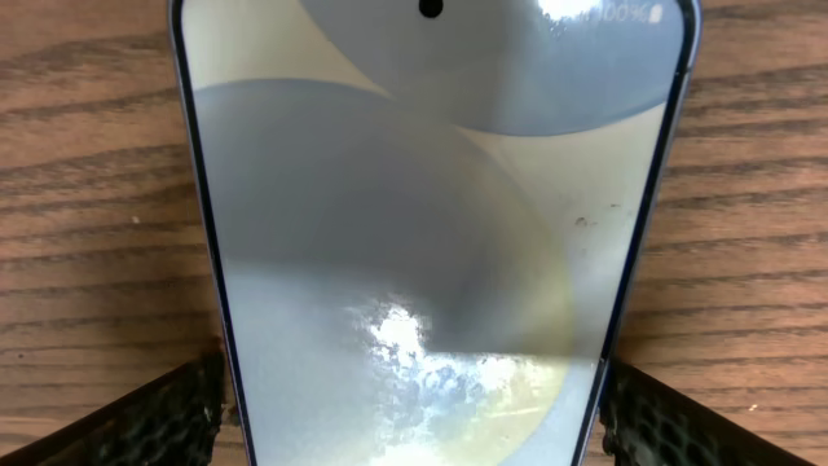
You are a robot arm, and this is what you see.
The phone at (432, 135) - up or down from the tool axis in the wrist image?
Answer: Up.
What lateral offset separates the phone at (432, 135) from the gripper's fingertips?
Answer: Right: 4 mm.
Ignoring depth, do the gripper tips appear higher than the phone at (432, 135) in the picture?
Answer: No.
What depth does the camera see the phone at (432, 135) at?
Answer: About 67 mm.
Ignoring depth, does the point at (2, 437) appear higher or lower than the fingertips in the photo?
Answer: Lower.
